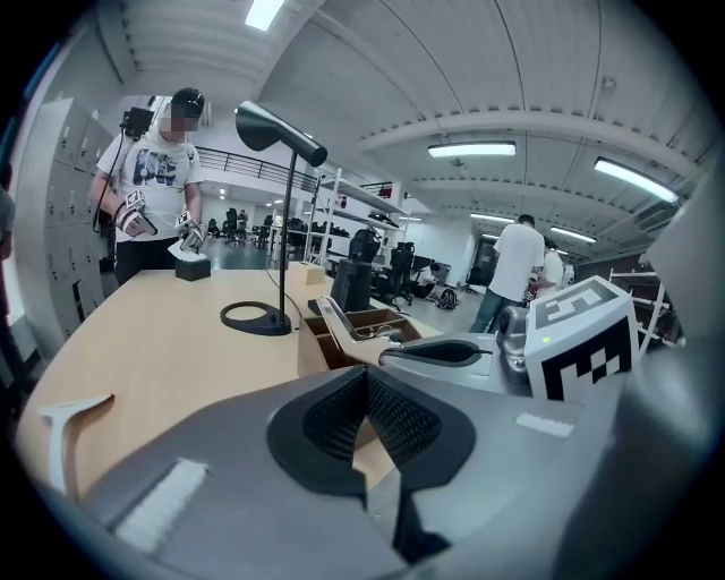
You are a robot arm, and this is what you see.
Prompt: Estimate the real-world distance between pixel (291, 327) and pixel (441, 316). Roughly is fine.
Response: 603 cm

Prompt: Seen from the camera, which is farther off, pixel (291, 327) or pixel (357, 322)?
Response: Pixel (291, 327)

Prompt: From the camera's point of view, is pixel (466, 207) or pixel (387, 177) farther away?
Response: Pixel (466, 207)

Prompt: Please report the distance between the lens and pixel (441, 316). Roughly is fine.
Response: 585 cm

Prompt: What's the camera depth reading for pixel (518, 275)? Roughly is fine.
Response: 228 cm

